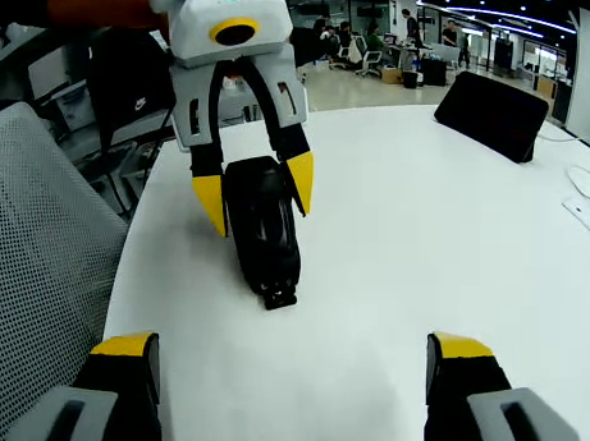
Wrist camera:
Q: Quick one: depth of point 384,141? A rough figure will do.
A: 0.41 m
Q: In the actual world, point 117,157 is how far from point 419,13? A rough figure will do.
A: 6.31 m
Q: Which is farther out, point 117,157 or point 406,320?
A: point 117,157
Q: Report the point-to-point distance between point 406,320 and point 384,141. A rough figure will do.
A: 0.32 m
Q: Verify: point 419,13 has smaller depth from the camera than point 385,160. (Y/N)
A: N
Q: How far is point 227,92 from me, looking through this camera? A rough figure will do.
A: 0.99 m
